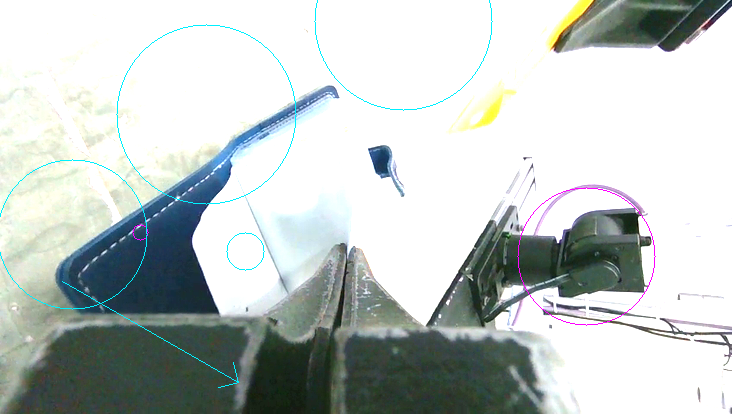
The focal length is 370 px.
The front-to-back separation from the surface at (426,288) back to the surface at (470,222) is 9 centimeters.
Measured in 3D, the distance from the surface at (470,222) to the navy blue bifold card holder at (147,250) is 33 centimeters.
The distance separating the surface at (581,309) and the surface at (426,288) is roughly 56 centimeters.
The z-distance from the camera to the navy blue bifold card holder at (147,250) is 12 centimeters.
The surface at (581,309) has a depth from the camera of 71 centimeters.
